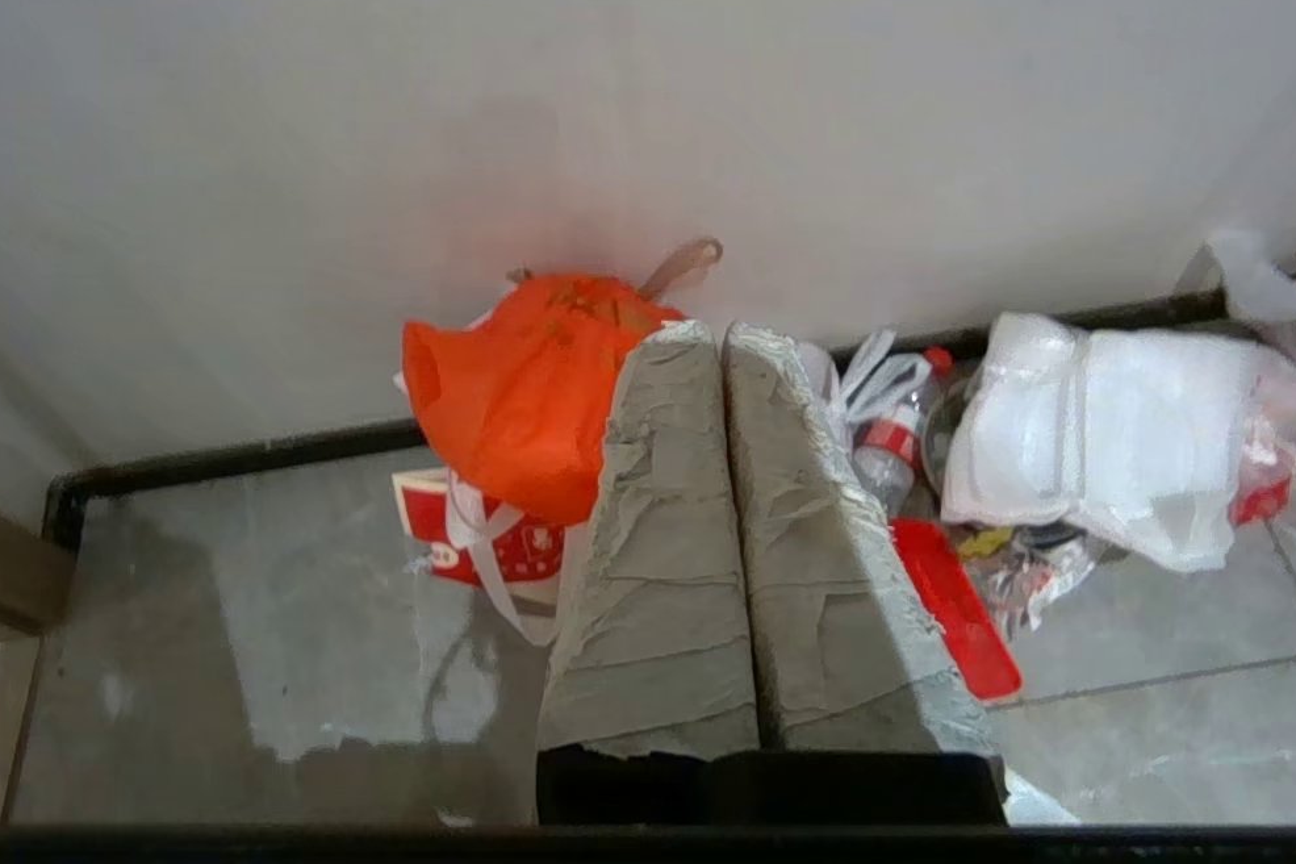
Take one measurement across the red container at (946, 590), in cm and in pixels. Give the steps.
True size ≈ 16.9 cm
Opposite edges: (908, 520), (1003, 696)
Size in the image = √((1003 - 908)² + (696 - 520)²) = 200 px
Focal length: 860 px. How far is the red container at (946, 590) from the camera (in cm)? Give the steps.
Distance = focal length · true size / size in the image = 860 · 16.9 / 200 = 72.7 cm
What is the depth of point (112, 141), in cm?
54.5
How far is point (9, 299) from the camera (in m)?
0.655
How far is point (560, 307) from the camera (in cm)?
64.7
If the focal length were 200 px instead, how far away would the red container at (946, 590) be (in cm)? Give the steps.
Distance = focal length · true size / size in the image = 200 · 16.9 / 200 = 16.9 cm
